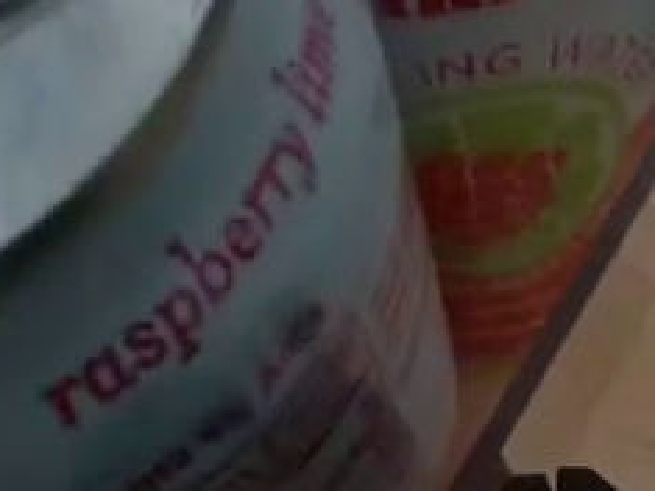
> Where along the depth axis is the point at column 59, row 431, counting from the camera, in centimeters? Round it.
8
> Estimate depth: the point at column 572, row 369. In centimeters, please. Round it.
17
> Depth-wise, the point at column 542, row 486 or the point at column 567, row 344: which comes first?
point at column 542, row 486
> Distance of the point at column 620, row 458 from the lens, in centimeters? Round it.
16
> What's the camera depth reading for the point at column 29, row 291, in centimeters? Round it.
7
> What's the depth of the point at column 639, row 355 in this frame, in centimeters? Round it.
17
